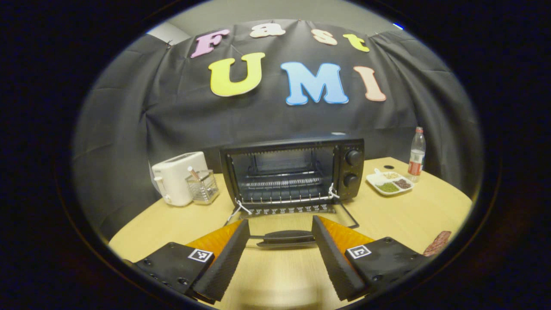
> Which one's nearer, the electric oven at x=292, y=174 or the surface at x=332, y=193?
surface at x=332, y=193
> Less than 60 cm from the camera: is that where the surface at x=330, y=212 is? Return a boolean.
true
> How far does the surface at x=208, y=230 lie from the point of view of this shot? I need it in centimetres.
28.5
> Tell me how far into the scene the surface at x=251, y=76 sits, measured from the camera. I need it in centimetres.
63.5
